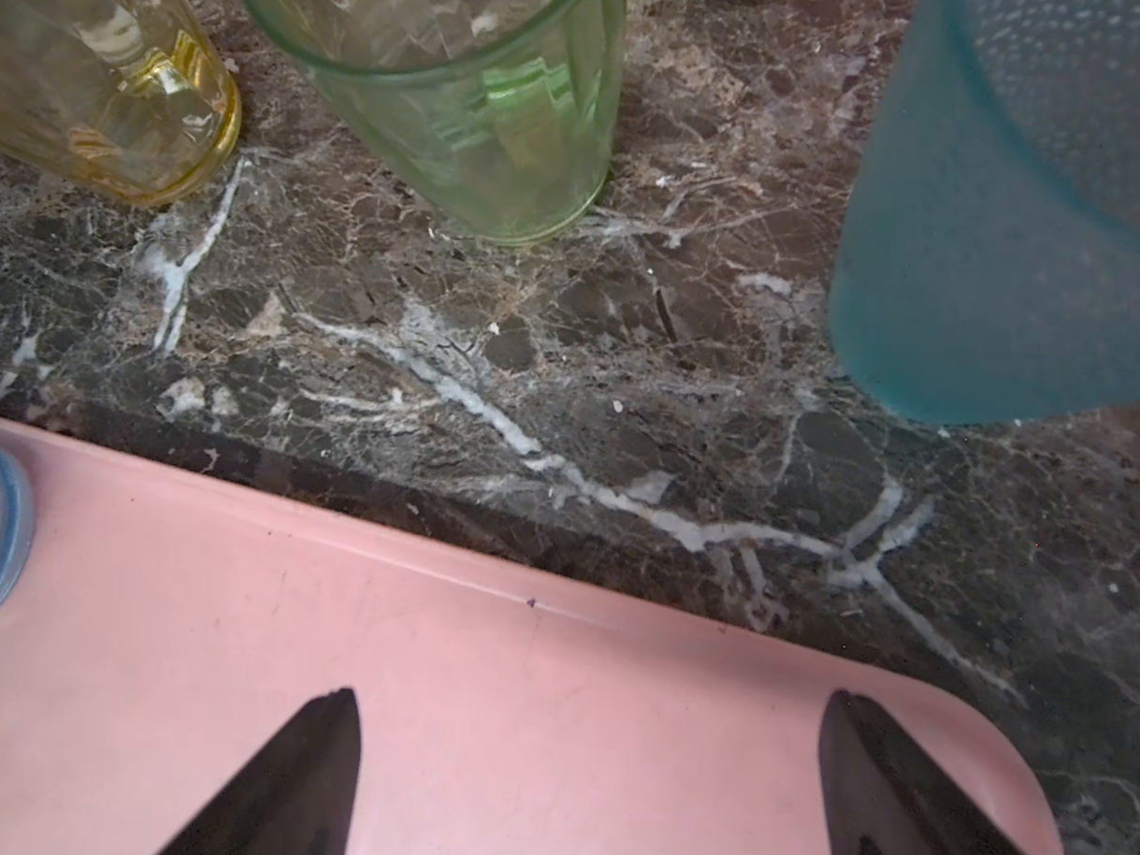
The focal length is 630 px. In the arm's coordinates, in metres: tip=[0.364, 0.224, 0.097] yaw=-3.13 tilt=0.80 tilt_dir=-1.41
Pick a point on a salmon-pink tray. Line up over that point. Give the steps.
Salmon-pink tray: at (588, 735)
Spot straight below the gripper: (622, 670)
Offset right in the picture ≈ -0.009 m
Offset up in the picture ≈ -0.015 m
Picture right, in the arm's axes = (cos(yaw), sin(yaw)) = (cos(-3.13), sin(-3.13)) = (-1.000, -0.012)
Picture up, in the arm's axes = (-sin(yaw), cos(yaw)) = (0.012, -1.000)
Move = offset right × picture right + offset up × picture up = -0.009 × (-1.000, -0.012) + (-0.015) × (0.012, -1.000) = (0.009, 0.015) m
Goal = tip + move = (0.364, 0.224) + (0.009, 0.015) = (0.373, 0.239) m
Length of the move = √(0.009² + 0.015²) = 0.017 m
Lined up before the move (within 0.02 m)? 0.017 < 0.02, so yes
